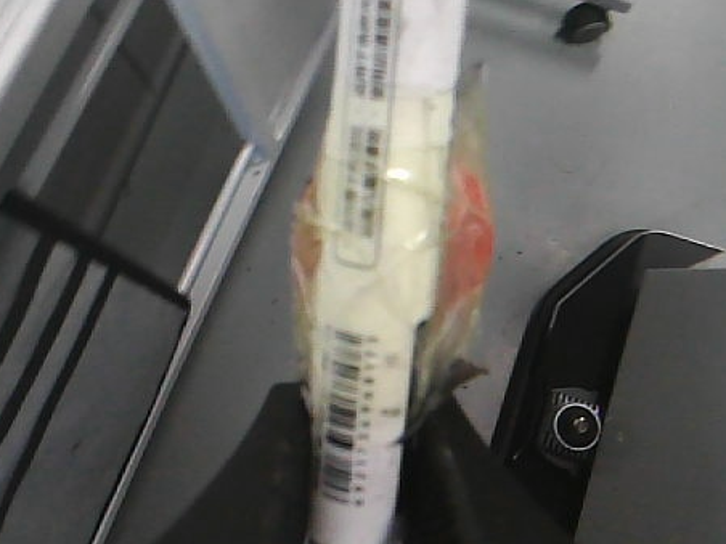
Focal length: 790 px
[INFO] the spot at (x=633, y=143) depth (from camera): 109 centimeters
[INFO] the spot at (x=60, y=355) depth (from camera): 43 centimeters
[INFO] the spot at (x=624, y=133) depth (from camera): 110 centimeters
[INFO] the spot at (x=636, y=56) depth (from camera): 112 centimeters
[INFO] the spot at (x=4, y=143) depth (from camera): 29 centimeters
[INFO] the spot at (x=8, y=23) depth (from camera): 26 centimeters
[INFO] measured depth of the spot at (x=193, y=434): 104 centimeters
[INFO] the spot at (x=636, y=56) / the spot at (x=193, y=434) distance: 80 centimeters
